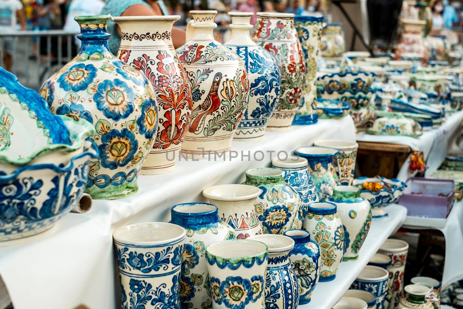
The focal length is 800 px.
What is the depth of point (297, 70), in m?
2.462
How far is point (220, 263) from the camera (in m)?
1.775
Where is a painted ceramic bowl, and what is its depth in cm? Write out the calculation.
Pixel: (346, 81)
Edges: (317, 83), (372, 79)
Apparent span = √((372 - 317)² + (83 - 79)²) = 55 px
Physical span ≈ 21.1 cm
Distance from the camera = focal length × physical span / apparent span = 800 × 21.1 / 55 = 306.9 cm
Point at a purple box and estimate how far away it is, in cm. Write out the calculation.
Pixel: (428, 197)
Edges: (400, 197), (453, 196)
Apparent span = √((453 - 400)² + (197 - 196)²) = 53 px
Physical span ≈ 18.8 cm
Distance from the camera = focal length × physical span / apparent span = 800 × 18.8 / 53 = 283.8 cm
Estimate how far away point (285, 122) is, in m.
2.554
